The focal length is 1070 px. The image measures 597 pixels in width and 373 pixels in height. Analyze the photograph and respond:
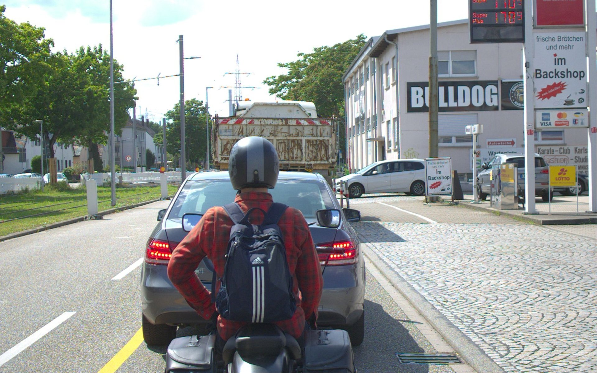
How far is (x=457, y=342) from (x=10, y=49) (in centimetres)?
5036

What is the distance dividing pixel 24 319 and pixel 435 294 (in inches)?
182

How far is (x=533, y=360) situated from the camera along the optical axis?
26.7 ft

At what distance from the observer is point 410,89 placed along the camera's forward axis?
49.5 meters

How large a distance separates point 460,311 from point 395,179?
116 ft

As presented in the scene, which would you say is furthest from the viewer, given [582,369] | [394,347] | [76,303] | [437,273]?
[437,273]

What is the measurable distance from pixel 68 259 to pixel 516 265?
284 inches

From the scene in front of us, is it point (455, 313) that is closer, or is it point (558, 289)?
point (455, 313)

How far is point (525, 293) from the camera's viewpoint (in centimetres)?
1199

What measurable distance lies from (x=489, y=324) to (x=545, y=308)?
3.81 feet

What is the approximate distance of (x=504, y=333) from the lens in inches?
371

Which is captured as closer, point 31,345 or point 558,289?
point 31,345

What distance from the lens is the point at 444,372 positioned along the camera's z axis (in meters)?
8.07

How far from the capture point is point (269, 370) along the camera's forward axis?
178 inches

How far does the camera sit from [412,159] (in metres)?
46.7

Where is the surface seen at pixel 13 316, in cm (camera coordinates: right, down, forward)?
(-292, 137, 1098)

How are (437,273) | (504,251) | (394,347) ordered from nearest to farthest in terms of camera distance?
(394,347)
(437,273)
(504,251)

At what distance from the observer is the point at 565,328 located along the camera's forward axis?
952cm

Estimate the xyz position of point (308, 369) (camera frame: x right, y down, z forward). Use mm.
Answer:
(53, 799, 4583)

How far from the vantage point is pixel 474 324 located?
32.7ft

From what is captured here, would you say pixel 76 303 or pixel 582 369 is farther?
pixel 76 303

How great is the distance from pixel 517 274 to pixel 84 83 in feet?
204

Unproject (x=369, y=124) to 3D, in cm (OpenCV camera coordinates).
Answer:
(497, -393, 7231)
